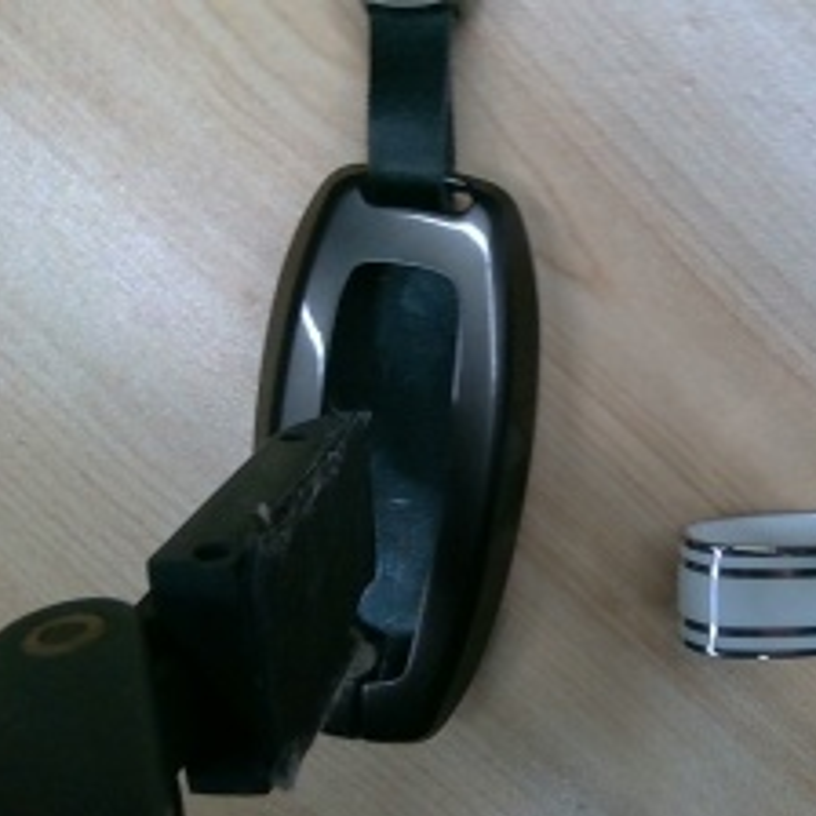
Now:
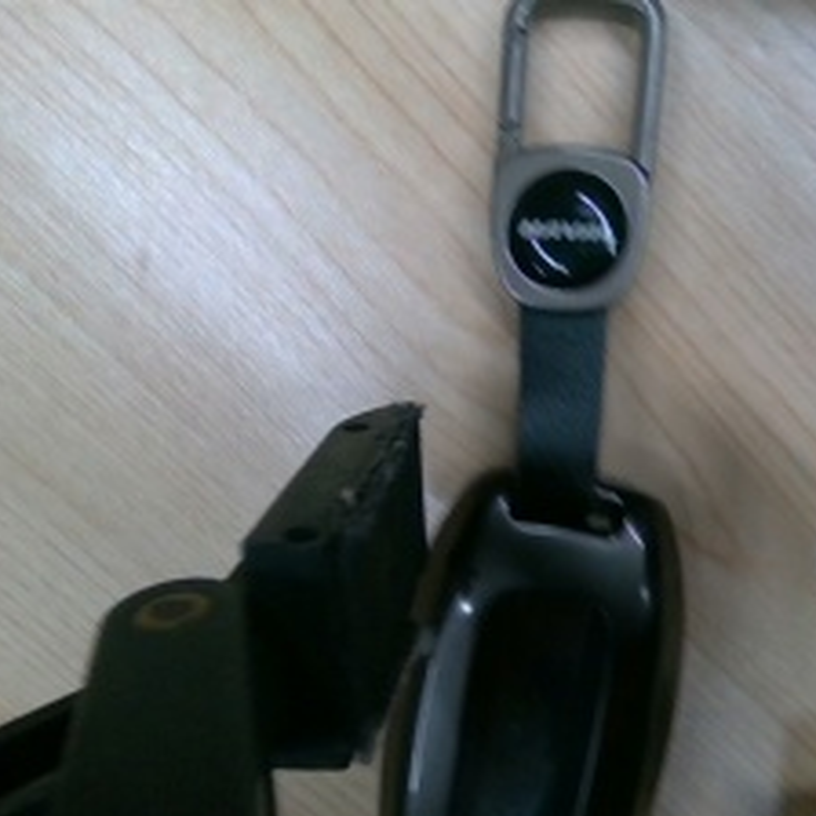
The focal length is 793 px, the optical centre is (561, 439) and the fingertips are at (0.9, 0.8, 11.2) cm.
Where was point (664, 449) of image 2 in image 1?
[520, 171]
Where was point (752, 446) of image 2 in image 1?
[605, 165]
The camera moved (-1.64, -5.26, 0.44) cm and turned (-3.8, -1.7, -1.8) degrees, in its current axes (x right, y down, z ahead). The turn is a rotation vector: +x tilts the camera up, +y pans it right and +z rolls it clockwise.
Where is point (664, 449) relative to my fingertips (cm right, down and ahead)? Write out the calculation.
In image 1: (520, 171)
Lens distortion: small
Corrected for the turn = (520, 171) rotated by (3.8, 1.7, 1.8) degrees = (552, 110)
Shift in y = 110 - 449 = -339 px
Pixels from centre = 110 - 439 = -329 px
Depth = (focal length · move down - pixels from centre · move ahead) / shift = (793 · (-5.26) - (-329) · 0.44) / (-339) = (-4171.18 - (-144.76)) / (-339) = -4026.42 / (-339) = 11.9 cm
Right of the camera = (x - centre x) · depth / focal length = (664 - 561) · 11.9 / 793 = 1.5 cm
Down from the camera = (y - centre y) · depth / focal length = (449 - 439) · 11.9 / 793 = 0.2 cm
Offset = (right, down, depth) - fingertips = (1.5, 0.2, 11.9) - (0.9, 0.8, 11.2) = (0.6, -0.6, 0.7) cm
If I closed now, would that point be between the fingertips? maybe
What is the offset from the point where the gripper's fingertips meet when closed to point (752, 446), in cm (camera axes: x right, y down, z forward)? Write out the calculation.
In image 1: (605, 165)
Lens distortion: small
Corrected for the turn = (605, 165) rotated by (3.8, 1.7, 1.8) degrees = (640, 106)
Shift in y = 106 - 446 = -340 px
Pixels from centre = 106 - 439 = -333 px
Depth = (focal length · move down - pixels from centre · move ahead) / shift = (793 · (-5.26) - (-333) · 0.44) / (-340) = (-4171.18 - (-146.52)) / (-340) = -4024.66 / (-340) = 11.8 cm
Right of the camera = (x - centre x) · depth / focal length = (752 - 561) · 11.8 / 793 = 2.8 cm
Down from the camera = (y - centre y) · depth / focal length = (446 - 439) · 11.8 / 793 = 0.1 cm
Offset = (right, down, depth) - fingertips = (2.8, 0.1, 11.8) - (0.9, 0.8, 11.2) = (1.9, -0.7, 0.6) cm
If I closed now, would that point be between the fingertips? maybe
